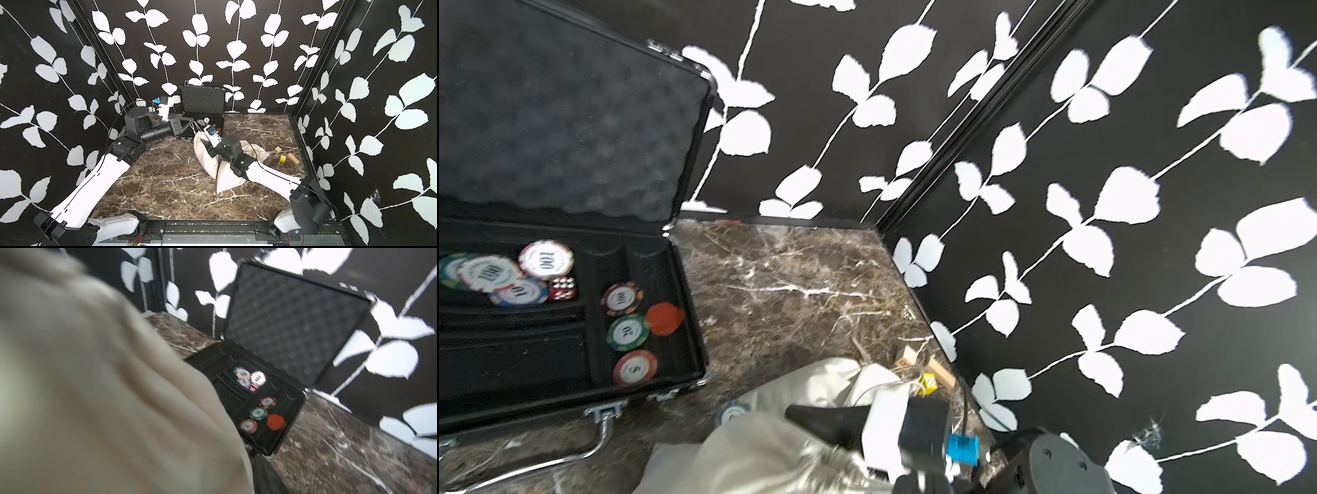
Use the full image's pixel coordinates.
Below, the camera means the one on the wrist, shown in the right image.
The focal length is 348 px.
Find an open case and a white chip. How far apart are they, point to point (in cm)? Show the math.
Open case: pixel (687, 334), depth ≈ 43.0 cm
White chip: pixel (547, 258), depth ≈ 37.4 cm
Difference across the image ≈ 14.1 cm
Depth difference = 43.0 - 37.4 = 5.6 cm
Distance = sqrt(difference across the image^2 + depth difference^2) = sqrt(14.1^2 + 5.6^2) = 15.2 cm
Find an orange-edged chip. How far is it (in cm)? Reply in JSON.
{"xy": [634, 367], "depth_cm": 37.6}
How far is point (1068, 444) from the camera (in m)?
0.231
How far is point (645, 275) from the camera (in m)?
0.447
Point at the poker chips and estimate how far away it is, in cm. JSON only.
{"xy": [515, 277], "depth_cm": 35.5}
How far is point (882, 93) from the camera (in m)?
0.598
